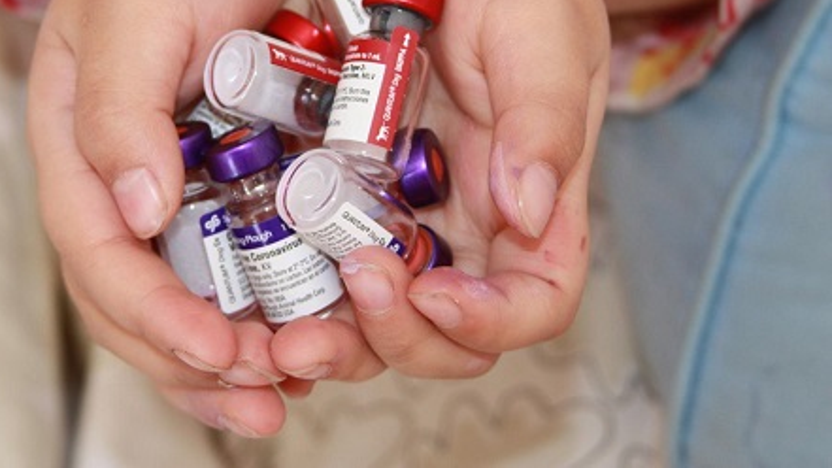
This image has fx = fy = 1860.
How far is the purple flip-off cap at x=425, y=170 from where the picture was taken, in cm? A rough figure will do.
That's 34 cm.
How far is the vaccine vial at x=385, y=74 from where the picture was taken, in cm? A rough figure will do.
That's 33 cm.
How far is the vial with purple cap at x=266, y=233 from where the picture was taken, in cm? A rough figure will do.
That's 32 cm.
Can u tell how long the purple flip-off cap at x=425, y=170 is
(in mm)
About 14 mm, I think.
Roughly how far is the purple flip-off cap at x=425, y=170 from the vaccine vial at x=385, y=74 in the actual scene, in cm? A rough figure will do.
Close to 2 cm.
